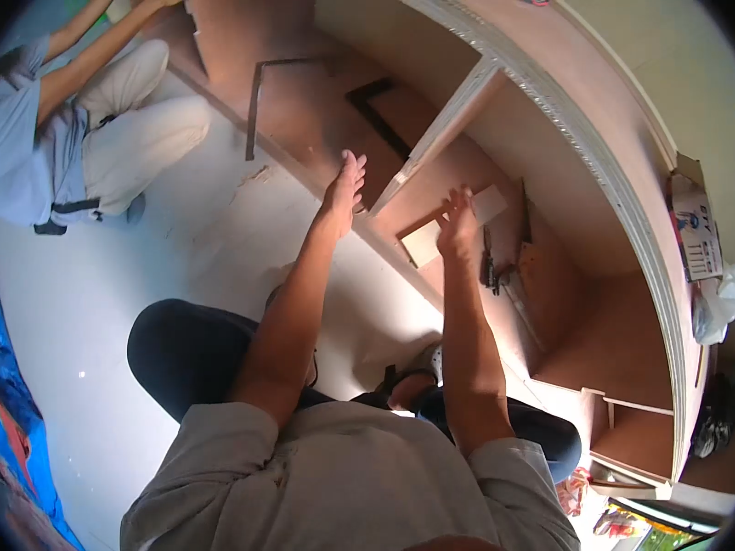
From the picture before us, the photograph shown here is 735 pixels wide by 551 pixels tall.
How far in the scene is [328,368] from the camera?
71.5cm

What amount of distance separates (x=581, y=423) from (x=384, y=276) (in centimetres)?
99.7

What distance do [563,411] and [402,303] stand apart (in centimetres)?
73.9

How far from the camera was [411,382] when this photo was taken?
0.649 m

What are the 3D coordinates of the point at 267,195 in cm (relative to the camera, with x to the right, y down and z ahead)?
(-28.9, -23.3, 76.2)

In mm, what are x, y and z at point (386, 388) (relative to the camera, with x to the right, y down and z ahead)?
(34, 197, 470)

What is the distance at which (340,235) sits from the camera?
1.501ft

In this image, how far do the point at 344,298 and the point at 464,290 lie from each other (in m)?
0.384

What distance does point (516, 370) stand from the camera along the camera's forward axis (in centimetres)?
73.0

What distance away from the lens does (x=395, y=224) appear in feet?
2.259

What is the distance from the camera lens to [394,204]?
680 millimetres

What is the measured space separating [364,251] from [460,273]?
38.8 cm

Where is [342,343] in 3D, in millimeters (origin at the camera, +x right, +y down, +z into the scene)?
(-65, 178, 728)

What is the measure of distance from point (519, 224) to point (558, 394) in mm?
602

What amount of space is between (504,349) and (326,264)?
59.4 centimetres

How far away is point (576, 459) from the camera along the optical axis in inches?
12.67

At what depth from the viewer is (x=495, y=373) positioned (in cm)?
36.4

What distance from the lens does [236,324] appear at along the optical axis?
0.376 metres
